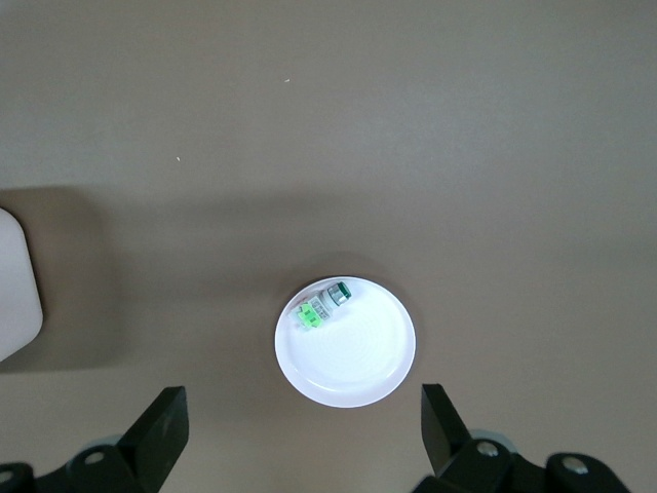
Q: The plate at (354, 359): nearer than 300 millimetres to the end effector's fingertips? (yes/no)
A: No.
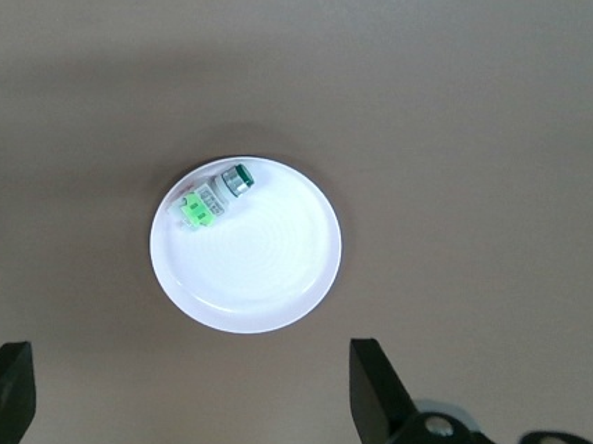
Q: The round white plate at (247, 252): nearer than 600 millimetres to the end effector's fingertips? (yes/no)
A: Yes.
